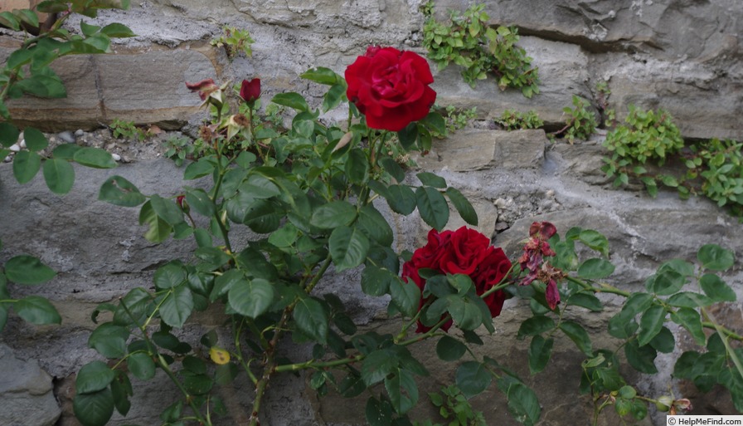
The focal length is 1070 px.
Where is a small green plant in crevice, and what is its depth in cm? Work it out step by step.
Location: (645, 136)
Edge pixels: (606, 139), (680, 134)
Size in pixels = √((680 − 606)² + (139 − 134)²) = 74 px
Physical size ≈ 8.7 cm
Depth = focal length × physical size / size in pixels = 1070 × 8.7 / 74 = 125.8 cm
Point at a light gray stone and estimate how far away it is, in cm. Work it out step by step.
Location: (485, 151)
Edge pixels: (415, 159), (543, 146)
Size in pixels = √((543 − 415)² + (159 − 146)²) = 129 px
Physical size ≈ 14.9 cm
Depth = focal length × physical size / size in pixels = 1070 × 14.9 / 129 = 123.6 cm
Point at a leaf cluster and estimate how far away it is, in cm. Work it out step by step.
Location: (519, 119)
Edge pixels: (495, 119), (543, 121)
Size in pixels = √((543 − 495)² + (121 − 119)²) = 48 px
Physical size ≈ 5.7 cm
Depth = focal length × physical size / size in pixels = 1070 × 5.7 / 48 = 127.1 cm
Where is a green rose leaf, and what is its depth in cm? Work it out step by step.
Location: (27, 270)
Edge pixels: (5, 266), (55, 275)
Size in pixels = √((55 − 5)² + (275 − 266)²) = 51 px
Physical size ≈ 4.9 cm
Depth = focal length × physical size / size in pixels = 1070 × 4.9 / 51 = 102.8 cm
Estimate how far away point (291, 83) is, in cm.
121.8
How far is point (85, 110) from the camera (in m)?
1.14
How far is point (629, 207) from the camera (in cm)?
125.5
